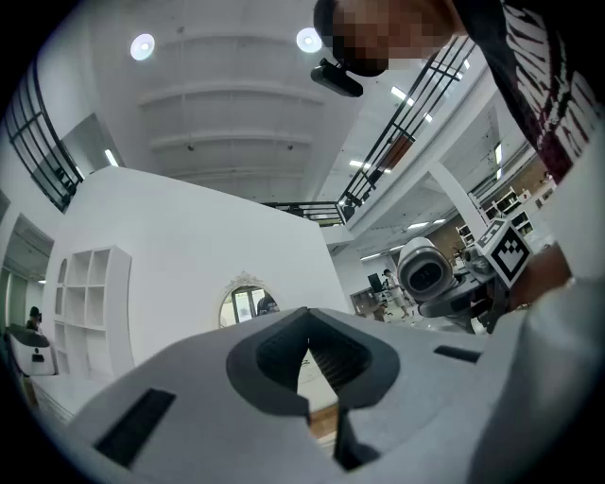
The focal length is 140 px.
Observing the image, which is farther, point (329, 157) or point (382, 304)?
point (329, 157)

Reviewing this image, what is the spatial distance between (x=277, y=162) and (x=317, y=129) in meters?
1.724

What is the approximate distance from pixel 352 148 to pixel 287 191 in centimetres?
311.1

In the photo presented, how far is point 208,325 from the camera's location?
785 mm

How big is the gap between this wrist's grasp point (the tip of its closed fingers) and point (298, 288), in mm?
1073

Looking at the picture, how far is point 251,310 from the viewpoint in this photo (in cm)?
96.1

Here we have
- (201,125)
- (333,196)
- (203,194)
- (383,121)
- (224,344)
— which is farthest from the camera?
(333,196)

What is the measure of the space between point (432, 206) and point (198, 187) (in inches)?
213.75

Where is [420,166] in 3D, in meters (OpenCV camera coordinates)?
(1.890, -1.201, 1.798)

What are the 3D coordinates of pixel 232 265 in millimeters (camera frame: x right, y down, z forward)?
(-570, 198, 1042)

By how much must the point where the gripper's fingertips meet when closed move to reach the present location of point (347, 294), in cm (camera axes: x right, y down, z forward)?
(130.2, 161.2, 399.1)

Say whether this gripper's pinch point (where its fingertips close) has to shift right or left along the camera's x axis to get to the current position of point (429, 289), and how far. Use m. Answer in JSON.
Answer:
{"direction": "right", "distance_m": 0.164}

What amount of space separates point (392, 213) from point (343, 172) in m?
3.144

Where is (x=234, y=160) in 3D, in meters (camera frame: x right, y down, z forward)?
(-2.322, -2.672, 4.117)

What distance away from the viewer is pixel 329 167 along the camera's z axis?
186.76 inches

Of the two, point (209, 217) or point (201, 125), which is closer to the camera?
point (209, 217)

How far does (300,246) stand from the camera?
1326 mm

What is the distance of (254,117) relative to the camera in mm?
3109

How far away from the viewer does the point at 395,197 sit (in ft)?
8.304

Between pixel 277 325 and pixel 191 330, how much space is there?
1153mm

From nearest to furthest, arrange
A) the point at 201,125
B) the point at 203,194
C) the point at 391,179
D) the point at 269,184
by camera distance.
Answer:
the point at 203,194
the point at 391,179
the point at 201,125
the point at 269,184

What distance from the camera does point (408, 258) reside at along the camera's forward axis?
0.534ft

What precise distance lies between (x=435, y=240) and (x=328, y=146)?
19.733 ft

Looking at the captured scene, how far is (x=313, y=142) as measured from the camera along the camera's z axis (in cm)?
414.6

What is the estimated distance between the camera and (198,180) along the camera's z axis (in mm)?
4184

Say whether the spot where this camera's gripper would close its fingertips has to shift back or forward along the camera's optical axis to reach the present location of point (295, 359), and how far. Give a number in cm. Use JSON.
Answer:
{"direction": "back", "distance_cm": 2.6}

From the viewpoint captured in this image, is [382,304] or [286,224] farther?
[382,304]
